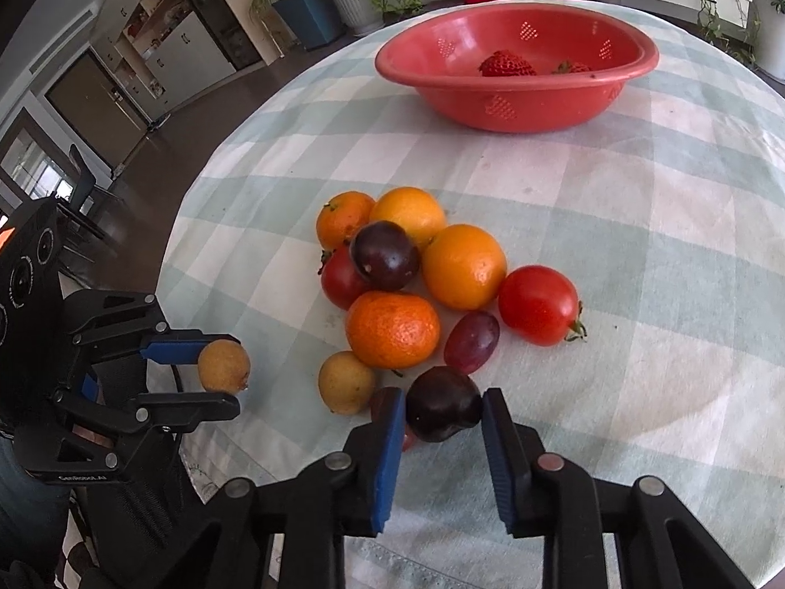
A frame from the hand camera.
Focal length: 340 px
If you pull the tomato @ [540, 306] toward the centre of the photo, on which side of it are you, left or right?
Left.
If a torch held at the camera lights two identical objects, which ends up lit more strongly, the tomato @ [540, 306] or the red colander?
The tomato.
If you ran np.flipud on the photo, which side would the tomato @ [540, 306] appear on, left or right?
Right.
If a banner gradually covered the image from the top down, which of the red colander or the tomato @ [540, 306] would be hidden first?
The red colander.
